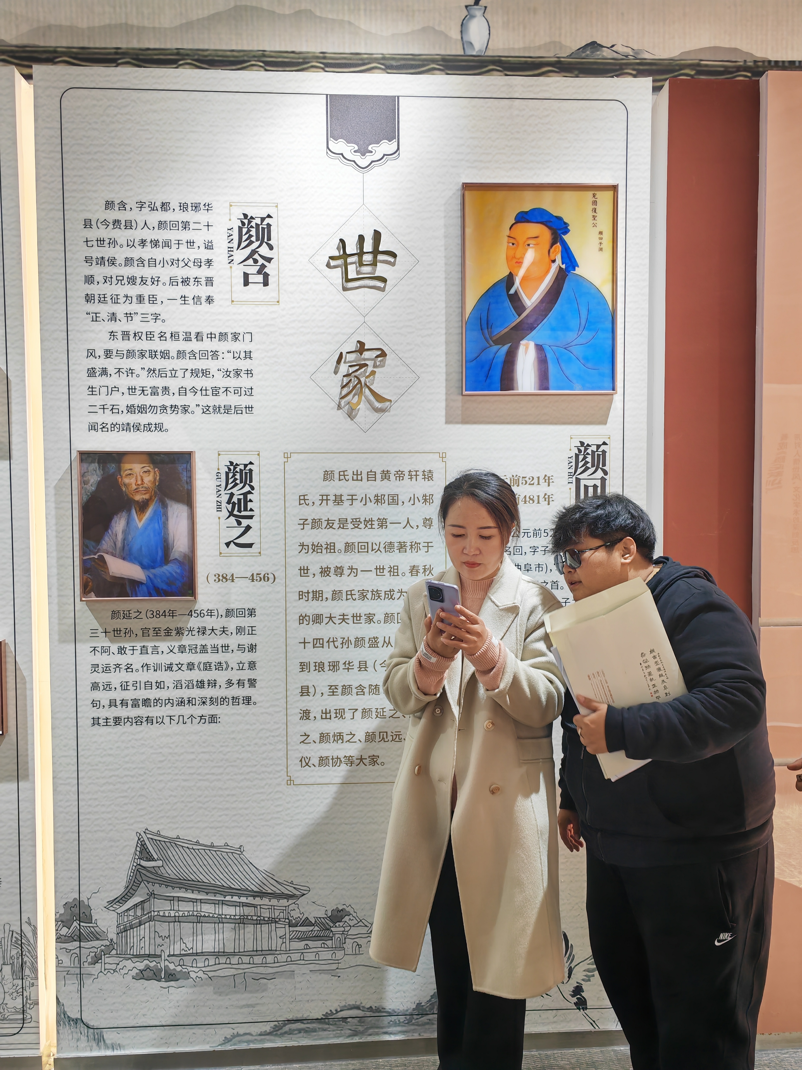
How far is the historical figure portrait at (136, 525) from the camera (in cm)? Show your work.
Endpoints: (136, 451), (136, 597)
Actual size ≈ 39.2 cm
Size in pixels = 597 − 451 = 146 px
Focal length ≈ 830 px
Depth = focal length × actual size / size in pixels = 830 × 39.2 / 146 = 222.8 cm
